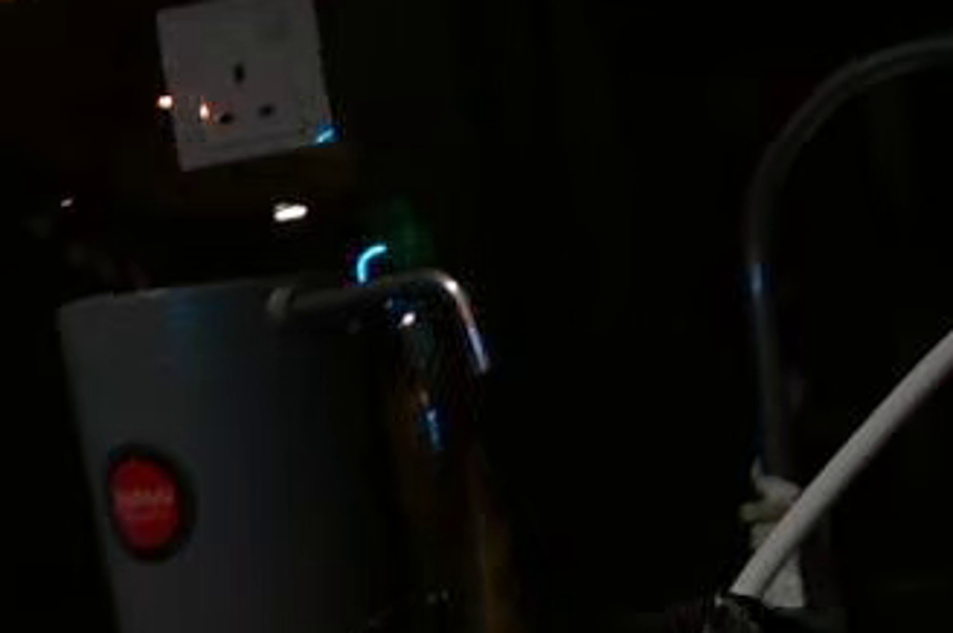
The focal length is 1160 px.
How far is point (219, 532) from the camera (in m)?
0.479
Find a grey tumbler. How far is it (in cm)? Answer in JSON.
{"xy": [225, 422], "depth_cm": 47.1}
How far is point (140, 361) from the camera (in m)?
0.466
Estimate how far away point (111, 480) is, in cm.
48.2
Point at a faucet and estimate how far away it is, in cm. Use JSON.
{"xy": [896, 68], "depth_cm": 49.1}
